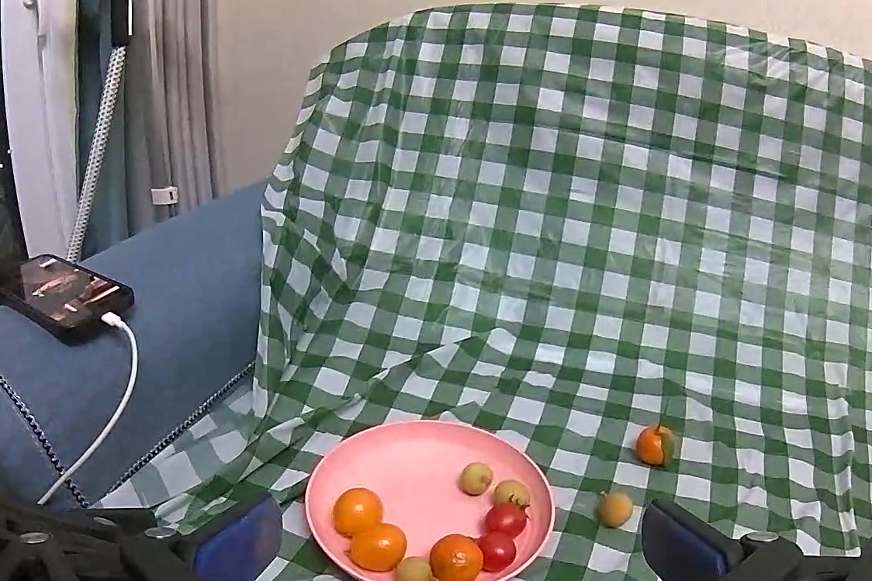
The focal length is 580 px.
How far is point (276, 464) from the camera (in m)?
0.498
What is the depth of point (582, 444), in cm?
55.8
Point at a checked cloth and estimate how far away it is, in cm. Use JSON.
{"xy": [701, 232], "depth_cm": 69.2}
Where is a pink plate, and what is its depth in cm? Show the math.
Location: (407, 465)
Edge pixels: (304, 502), (554, 518)
Apparent size = sqrt((554 - 304)^2 + (518 - 502)^2) = 251 px
Actual size: about 19.6 cm
Distance = focal length * actual size / apparent size = 580 * 19.6 / 251 = 45.3 cm
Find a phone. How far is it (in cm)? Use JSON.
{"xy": [60, 299], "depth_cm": 38.9}
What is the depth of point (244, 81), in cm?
102.1
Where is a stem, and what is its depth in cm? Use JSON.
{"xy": [660, 426], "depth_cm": 53.2}
